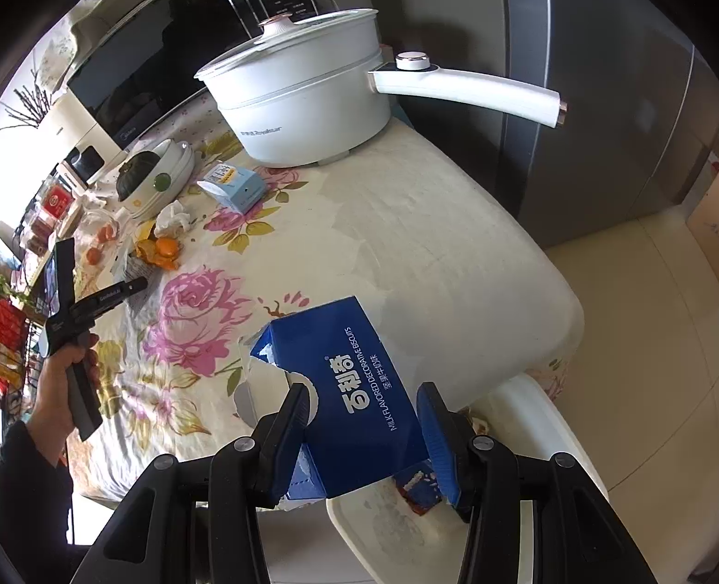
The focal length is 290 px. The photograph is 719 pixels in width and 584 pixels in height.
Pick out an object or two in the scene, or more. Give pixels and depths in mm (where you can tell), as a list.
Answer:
- white bin (408, 523): 299 mm
- grey fridge (593, 130)
- blue biscuit box (348, 376): 127 mm

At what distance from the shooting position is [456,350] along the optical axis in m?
0.192

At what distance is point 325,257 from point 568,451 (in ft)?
0.959

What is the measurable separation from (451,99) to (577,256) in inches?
18.74

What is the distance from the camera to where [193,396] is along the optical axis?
224 mm

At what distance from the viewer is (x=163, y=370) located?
252 mm

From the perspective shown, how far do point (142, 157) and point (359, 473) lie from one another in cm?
55.0

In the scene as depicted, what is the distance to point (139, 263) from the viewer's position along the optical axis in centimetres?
31.3

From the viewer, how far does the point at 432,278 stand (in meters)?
0.225

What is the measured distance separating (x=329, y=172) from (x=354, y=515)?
376mm

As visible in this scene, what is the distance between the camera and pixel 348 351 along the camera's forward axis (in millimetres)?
135

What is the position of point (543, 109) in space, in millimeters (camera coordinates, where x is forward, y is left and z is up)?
(184, -169, 176)

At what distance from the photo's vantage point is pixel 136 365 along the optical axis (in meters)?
0.269

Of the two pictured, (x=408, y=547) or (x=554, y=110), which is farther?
(x=408, y=547)

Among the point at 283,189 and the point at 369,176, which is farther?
the point at 283,189

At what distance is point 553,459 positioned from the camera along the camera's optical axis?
0.192ft

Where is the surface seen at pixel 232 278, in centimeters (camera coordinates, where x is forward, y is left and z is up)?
(27.9, 13.3, 1.6)

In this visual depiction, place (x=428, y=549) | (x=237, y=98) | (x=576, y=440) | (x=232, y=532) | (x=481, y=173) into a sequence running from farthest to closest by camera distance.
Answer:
(x=481, y=173) → (x=428, y=549) → (x=237, y=98) → (x=576, y=440) → (x=232, y=532)
